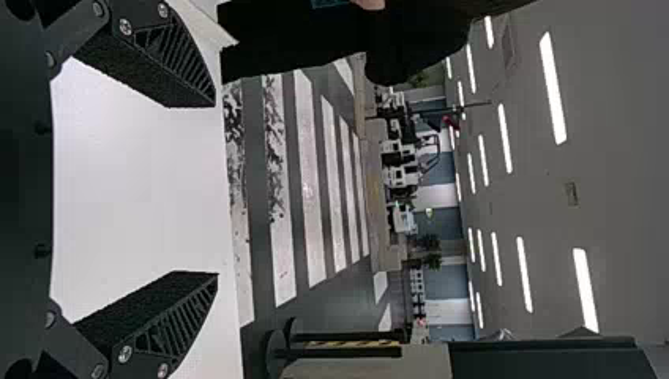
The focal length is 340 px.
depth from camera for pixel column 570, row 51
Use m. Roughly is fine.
around 3.4 m
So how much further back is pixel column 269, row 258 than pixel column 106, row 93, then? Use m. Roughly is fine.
around 2.0 m
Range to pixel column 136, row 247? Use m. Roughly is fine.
around 0.5 m
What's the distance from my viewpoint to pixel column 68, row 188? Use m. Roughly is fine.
around 0.4 m
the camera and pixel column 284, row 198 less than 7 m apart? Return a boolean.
true
